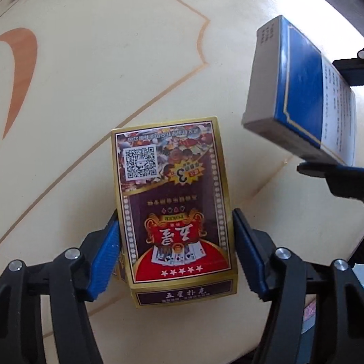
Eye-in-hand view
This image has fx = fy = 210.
[request] Can you estimate how wide the card box at (176, 208) actually is? Round it. Tell me briefly.
[reply] Something like 6 cm.
